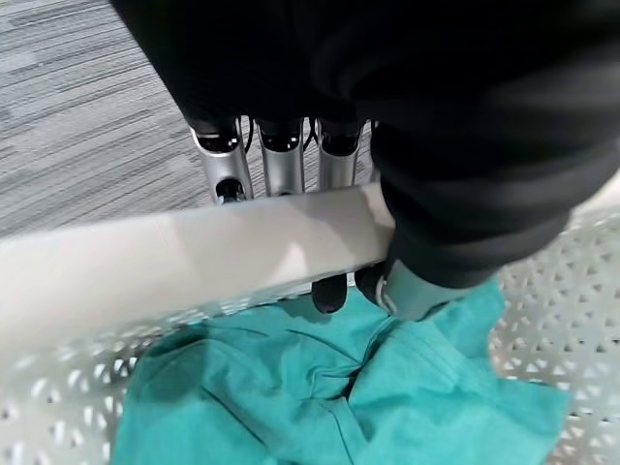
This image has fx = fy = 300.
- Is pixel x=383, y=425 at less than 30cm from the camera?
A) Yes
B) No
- A)
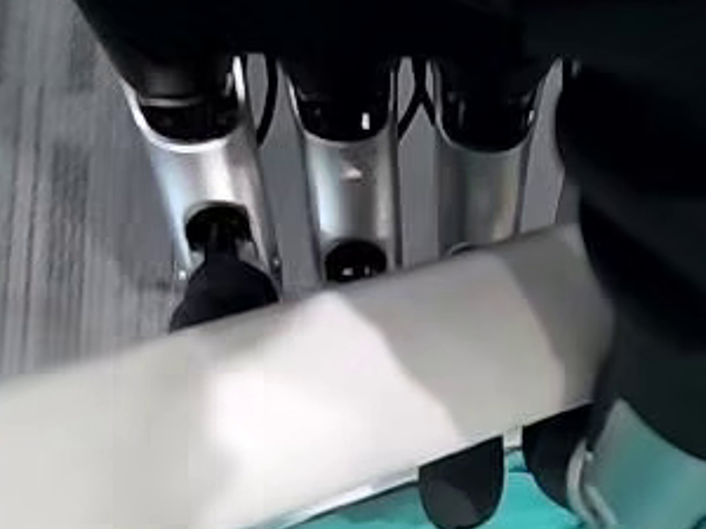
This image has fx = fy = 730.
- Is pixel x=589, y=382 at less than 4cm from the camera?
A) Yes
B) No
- B)
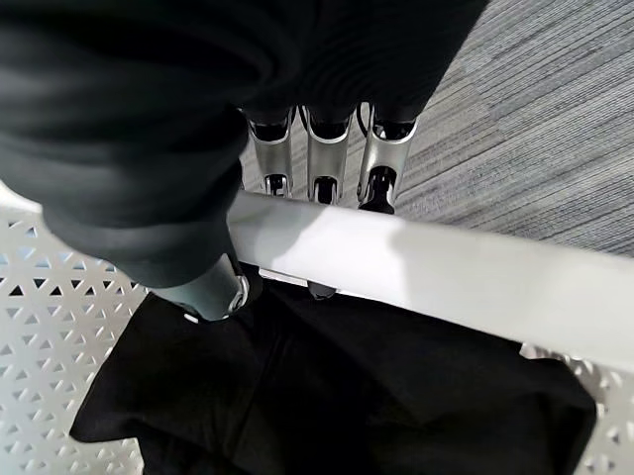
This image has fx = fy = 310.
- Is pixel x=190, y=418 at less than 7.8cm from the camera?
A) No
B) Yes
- A)
